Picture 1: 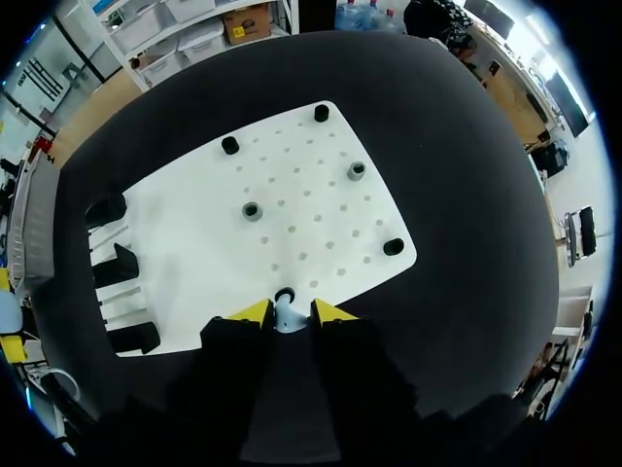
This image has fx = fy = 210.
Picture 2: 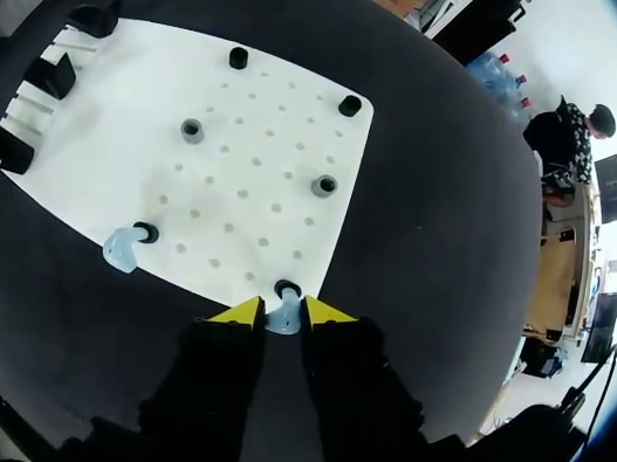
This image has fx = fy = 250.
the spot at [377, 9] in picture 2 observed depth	7.3 inches
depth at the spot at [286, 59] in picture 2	5.9 inches
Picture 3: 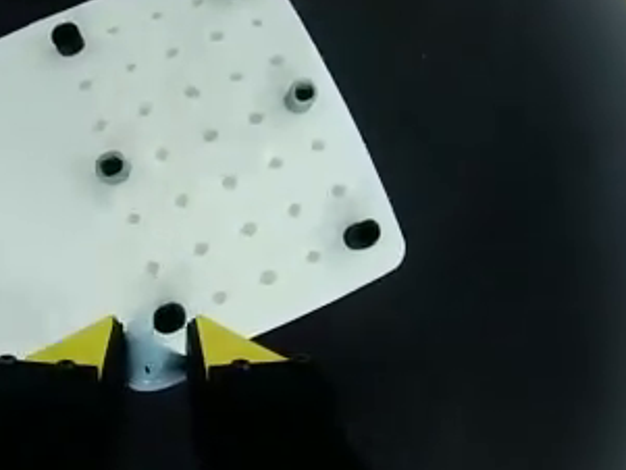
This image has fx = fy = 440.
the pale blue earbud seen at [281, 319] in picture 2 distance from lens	3.6 inches
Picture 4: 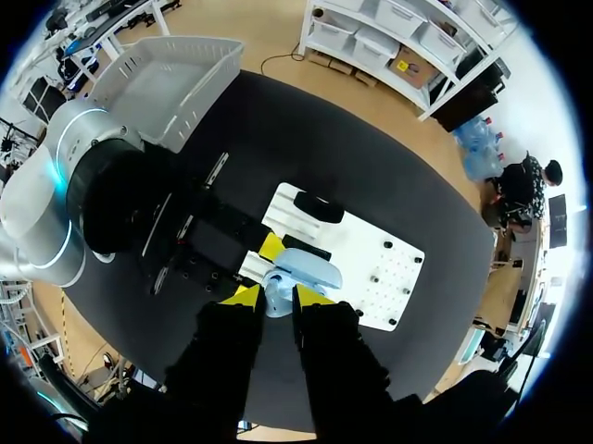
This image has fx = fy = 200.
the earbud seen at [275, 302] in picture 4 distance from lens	5.0 inches
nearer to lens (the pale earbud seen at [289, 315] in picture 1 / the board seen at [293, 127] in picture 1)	The pale earbud
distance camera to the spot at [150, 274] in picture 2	4.6 inches
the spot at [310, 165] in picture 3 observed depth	7.0 inches
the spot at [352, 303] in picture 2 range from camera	6.0 inches
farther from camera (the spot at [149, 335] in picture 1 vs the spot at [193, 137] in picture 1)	The spot at [193, 137] in picture 1
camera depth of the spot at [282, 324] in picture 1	3.6 inches
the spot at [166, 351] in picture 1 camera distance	4.8 inches
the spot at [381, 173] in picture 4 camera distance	12.3 inches
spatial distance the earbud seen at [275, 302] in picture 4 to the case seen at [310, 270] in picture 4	1.4 inches
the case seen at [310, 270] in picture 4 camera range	4.6 inches
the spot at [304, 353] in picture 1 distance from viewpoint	5.0 inches
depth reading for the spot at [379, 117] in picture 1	6.6 inches
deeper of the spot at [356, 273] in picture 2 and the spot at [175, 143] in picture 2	The spot at [356, 273] in picture 2
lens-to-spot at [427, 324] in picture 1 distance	5.1 inches
